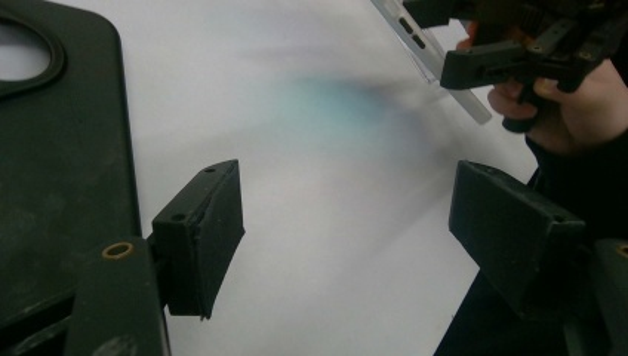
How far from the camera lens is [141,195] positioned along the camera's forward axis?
14.6 cm

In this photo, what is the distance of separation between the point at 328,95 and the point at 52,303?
0.204 meters

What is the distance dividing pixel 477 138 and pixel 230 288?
339 mm

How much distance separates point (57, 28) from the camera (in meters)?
0.141

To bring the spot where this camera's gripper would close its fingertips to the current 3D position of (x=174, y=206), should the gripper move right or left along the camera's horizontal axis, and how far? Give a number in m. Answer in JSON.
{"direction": "left", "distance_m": 0.041}

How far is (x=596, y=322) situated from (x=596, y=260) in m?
0.012

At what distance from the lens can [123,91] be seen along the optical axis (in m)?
0.149

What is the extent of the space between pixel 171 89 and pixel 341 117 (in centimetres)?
12.4

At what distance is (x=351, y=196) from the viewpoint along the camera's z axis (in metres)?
0.224

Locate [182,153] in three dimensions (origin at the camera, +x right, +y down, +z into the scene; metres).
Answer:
(-0.067, -0.012, 0.165)

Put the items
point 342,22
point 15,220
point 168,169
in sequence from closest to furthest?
point 15,220
point 168,169
point 342,22

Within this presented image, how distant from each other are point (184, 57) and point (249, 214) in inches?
3.95

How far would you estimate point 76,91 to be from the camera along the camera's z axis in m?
0.136

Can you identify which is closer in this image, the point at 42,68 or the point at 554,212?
the point at 554,212

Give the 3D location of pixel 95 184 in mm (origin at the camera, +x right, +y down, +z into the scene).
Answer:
(-87, 3, 127)

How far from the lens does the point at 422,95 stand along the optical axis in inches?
13.35

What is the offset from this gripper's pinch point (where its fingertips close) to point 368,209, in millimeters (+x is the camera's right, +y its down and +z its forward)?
(29, 16, 116)

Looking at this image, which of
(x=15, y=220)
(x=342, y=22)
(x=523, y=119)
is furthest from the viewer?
(x=342, y=22)

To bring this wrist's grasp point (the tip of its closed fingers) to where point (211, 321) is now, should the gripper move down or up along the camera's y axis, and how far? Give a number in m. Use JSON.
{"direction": "down", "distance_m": 0.058}

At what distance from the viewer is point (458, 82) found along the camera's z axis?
183 mm

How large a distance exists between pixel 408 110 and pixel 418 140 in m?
0.032

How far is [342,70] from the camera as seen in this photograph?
0.273 m

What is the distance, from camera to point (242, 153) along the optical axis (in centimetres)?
18.5

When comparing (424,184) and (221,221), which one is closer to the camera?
(221,221)

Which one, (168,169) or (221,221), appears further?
(168,169)

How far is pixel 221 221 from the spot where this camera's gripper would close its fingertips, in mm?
46

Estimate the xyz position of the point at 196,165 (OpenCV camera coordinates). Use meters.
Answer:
(-0.061, -0.006, 0.167)
